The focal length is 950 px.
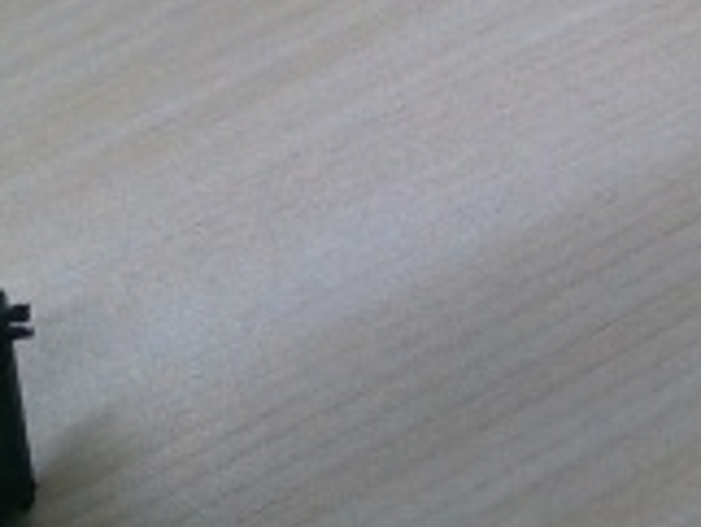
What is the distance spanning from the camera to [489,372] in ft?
0.342

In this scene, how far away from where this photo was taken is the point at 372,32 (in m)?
0.126

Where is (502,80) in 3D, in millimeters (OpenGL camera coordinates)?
(20, 24, -122)

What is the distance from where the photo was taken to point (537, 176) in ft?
0.378

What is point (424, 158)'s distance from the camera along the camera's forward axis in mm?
117

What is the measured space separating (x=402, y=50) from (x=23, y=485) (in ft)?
0.230

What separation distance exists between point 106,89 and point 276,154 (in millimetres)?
24

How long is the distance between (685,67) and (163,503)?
84 mm

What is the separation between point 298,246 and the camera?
0.112 metres

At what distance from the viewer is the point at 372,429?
0.102 m

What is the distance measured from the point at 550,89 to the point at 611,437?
1.81 inches

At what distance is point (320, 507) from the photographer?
9.8 cm

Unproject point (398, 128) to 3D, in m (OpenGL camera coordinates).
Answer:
(0.006, 0.017, -0.119)

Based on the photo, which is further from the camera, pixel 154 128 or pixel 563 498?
pixel 154 128

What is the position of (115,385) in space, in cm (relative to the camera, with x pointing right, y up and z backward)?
(-2.6, -1.4, -10.6)

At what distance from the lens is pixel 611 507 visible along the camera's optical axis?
97 millimetres

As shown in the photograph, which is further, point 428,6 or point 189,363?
point 428,6

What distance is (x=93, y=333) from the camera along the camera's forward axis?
4.28 inches

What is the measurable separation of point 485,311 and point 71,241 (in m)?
0.049

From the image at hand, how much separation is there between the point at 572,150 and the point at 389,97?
2.4 cm

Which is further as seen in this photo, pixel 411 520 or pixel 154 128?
pixel 154 128
